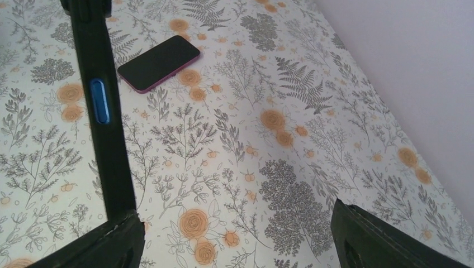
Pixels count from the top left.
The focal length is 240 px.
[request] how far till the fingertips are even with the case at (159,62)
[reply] About 0.381 m along the axis.
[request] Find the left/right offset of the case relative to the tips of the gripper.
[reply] 0.158 m left.
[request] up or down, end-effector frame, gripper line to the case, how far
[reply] Moving 0.005 m up aligns it.
